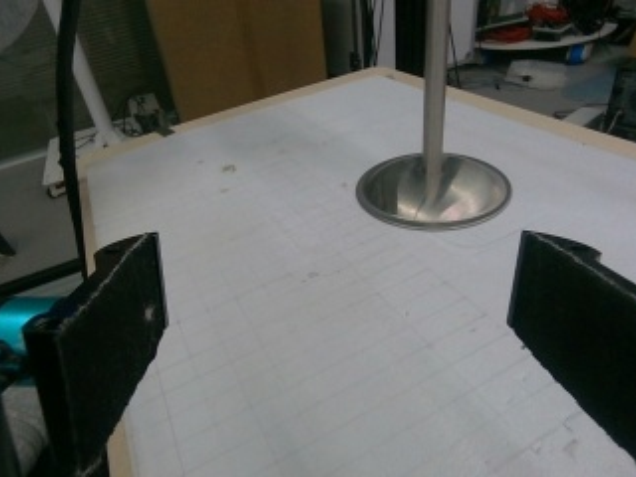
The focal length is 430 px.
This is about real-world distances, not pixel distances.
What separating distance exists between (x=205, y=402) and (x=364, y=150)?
1.187 ft

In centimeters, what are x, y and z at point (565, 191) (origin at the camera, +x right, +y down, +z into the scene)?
(22.6, -4.3, 40.8)

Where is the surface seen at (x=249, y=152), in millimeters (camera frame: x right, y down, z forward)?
(-91, -114, 567)

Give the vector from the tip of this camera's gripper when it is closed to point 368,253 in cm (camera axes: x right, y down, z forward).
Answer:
(4.0, 0.6, 25.4)

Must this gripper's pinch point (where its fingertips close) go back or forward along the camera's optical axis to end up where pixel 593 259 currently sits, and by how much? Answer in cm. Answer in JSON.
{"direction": "back", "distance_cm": 3.5}

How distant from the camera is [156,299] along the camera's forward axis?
0.09 m

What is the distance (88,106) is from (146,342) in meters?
2.52

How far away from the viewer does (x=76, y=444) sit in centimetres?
6.0

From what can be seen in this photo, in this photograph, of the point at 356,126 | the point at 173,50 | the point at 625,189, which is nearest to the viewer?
the point at 625,189

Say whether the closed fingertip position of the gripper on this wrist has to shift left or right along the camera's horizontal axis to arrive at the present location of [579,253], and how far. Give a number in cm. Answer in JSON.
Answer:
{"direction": "right", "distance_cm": 4.5}

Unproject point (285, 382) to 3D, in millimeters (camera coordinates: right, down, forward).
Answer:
(-21, 91, 272)

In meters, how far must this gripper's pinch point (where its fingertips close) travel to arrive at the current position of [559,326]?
0.05

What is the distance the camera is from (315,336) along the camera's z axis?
0.983 feet

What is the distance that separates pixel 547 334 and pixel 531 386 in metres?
0.20

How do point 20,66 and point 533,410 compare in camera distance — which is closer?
point 533,410

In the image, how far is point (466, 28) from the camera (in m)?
2.77

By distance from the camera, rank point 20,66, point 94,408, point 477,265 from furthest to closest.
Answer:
1. point 20,66
2. point 477,265
3. point 94,408

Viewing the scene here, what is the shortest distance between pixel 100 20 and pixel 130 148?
2102mm

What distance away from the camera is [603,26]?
9.280 ft

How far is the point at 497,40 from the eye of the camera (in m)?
2.89

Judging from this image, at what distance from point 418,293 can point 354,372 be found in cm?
8.4

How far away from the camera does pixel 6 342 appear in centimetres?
6.5

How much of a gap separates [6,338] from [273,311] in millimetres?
262

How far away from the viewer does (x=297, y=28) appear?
80.18 inches

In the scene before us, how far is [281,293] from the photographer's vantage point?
0.34 m

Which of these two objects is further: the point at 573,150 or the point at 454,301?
the point at 573,150

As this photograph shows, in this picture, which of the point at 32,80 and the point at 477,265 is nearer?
the point at 477,265
